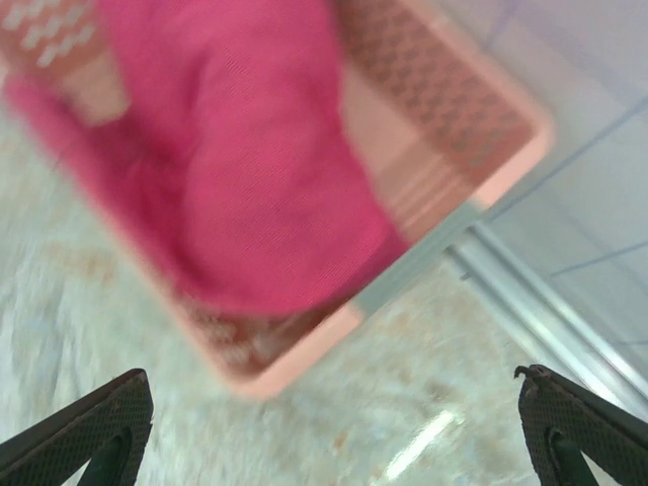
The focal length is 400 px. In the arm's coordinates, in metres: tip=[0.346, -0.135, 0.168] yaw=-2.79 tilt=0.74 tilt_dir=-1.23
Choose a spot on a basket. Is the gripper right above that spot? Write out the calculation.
Basket: at (305, 357)
Spot straight below the gripper: (330, 372)
Gap right in the image ≈ -0.012 m
Gap up in the image ≈ 0.009 m
Image right, in the arm's axes = (cos(yaw), sin(yaw)) = (cos(-2.79), sin(-2.79)) = (-0.939, -0.344)
Image up, in the arm's axes = (-sin(yaw), cos(yaw)) = (0.344, -0.939)
Move = gap right × image right + gap up × image up = -0.012 × (-0.939, -0.344) + 0.009 × (0.344, -0.939) = (0.014, -0.004) m
Goal = tip + move = (0.346, -0.135) + (0.014, -0.004) = (0.360, -0.139) m
Distance to move = √(0.014² + (-0.004)²) = 0.015 m
Lined up (within 0.02 m)? 0.015 < 0.02, so yes
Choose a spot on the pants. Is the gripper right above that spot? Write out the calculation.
Pants: at (253, 171)
Spot straight below the gripper: (330, 372)
Gap right in the image ≈ -0.035 m
Gap up in the image ≈ 0.090 m
Image right, in the arm's axes = (cos(yaw), sin(yaw)) = (cos(-2.79), sin(-2.79)) = (-0.939, -0.344)
Image up, in the arm's axes = (-sin(yaw), cos(yaw)) = (0.344, -0.939)
Move = gap right × image right + gap up × image up = -0.035 × (-0.939, -0.344) + 0.090 × (0.344, -0.939) = (0.064, -0.072) m
Goal = tip + move = (0.346, -0.135) + (0.064, -0.072) = (0.410, -0.207) m
Distance to move = √(0.064² + (-0.072)²) = 0.096 m
Lined up (within 0.02 m)? 0.096 ≥ 0.02, so no
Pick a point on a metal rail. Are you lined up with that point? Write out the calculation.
Metal rail: at (525, 295)
Spot straight below the gripper: (330, 372)
Gap right in the image ≈ 0.134 m
Gap up in the image ≈ 0.050 m
Image right, in the arm's axes = (cos(yaw), sin(yaw)) = (cos(-2.79), sin(-2.79)) = (-0.939, -0.344)
Image up, in the arm's axes = (-sin(yaw), cos(yaw)) = (0.344, -0.939)
Move = gap right × image right + gap up × image up = 0.134 × (-0.939, -0.344) + 0.050 × (0.344, -0.939) = (-0.109, -0.093) m
Goal = tip + move = (0.346, -0.135) + (-0.109, -0.093) = (0.237, -0.228) m
Distance to move = √((-0.109)² + (-0.093)²) = 0.143 m
Lined up (within 0.02 m)? 0.143 ≥ 0.02, so no
